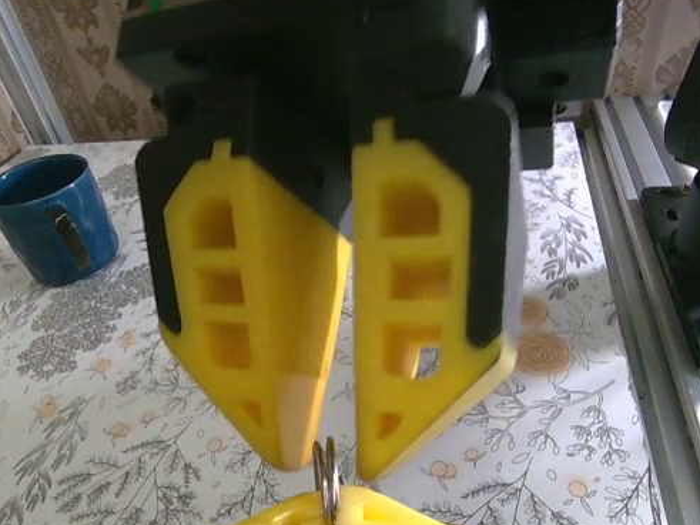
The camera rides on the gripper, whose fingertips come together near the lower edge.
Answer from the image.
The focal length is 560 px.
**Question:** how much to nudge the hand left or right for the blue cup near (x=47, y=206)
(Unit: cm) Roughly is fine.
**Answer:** 22cm to the left.

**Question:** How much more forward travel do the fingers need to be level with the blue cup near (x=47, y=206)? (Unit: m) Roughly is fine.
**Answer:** 0.36m.

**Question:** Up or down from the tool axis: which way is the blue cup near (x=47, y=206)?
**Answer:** Down.

